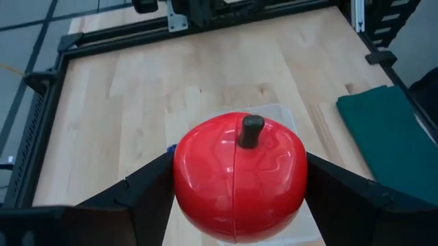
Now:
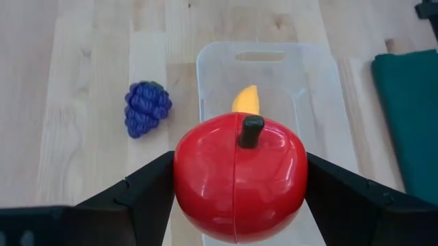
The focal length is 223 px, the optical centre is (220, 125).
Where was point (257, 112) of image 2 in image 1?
hidden
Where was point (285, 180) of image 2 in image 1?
moved
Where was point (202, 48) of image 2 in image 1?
[211, 116]
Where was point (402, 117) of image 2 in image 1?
[366, 140]
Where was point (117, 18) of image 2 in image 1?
[157, 107]
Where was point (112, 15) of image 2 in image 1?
[154, 106]
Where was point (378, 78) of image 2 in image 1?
[343, 113]
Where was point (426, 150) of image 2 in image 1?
[392, 162]
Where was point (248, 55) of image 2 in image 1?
hidden
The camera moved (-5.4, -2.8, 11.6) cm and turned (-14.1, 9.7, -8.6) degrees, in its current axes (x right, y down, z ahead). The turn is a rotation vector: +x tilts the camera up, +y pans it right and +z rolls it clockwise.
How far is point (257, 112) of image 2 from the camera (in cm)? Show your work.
Same point in image 1: hidden, so can't triangulate
Depth by eye ≈ 23.8 cm
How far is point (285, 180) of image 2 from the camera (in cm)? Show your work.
Same point in image 1: it moved, so can't triangulate
Depth by eye ≈ 7.8 cm
